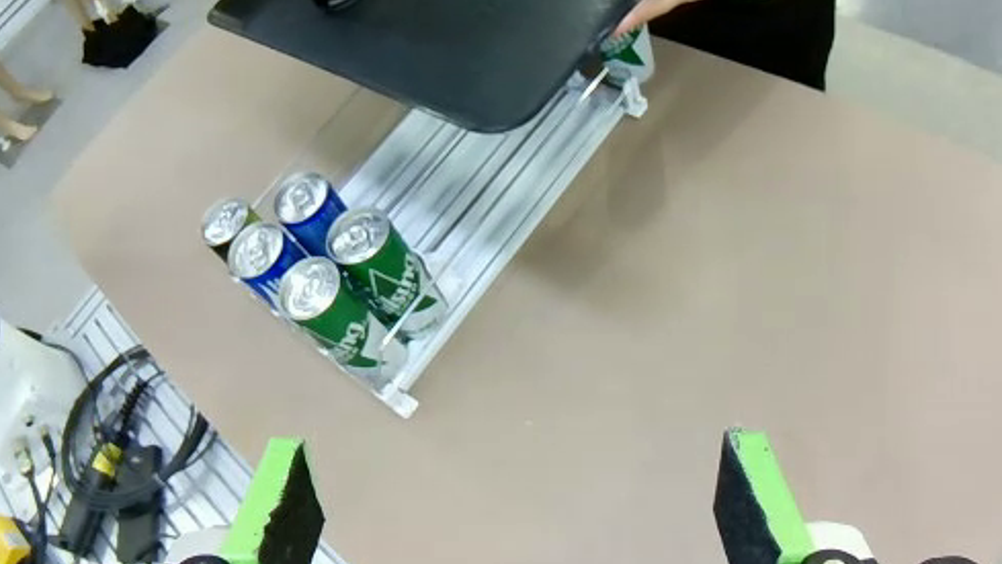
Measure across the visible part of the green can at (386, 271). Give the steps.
True size ≈ 5.1 cm
Opposite edges: (361, 292), (412, 251)
Size in pixels = √((412 − 361)² + (292 − 251)²) = 65 px
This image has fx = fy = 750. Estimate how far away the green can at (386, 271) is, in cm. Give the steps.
Distance = focal length × true size / size in pixels = 750 × 5.1 / 65 = 58.8 cm
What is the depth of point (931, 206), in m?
0.589
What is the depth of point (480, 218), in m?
0.700
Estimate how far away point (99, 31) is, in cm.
272.9
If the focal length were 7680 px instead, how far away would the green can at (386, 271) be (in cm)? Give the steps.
Distance = focal length × true size / size in pixels = 7680 × 5.1 / 65 = 602.6 cm
